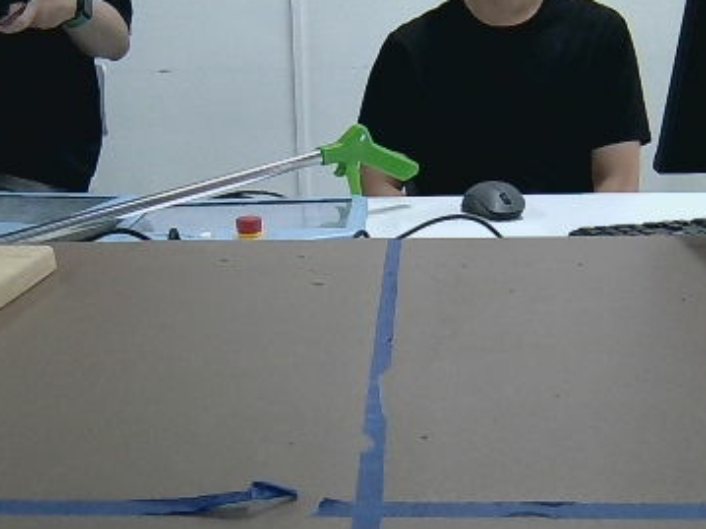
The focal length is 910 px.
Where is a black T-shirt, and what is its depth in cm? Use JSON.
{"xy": [484, 103], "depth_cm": 157.5}
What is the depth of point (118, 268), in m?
0.631
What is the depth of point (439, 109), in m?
1.593
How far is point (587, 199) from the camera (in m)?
1.316
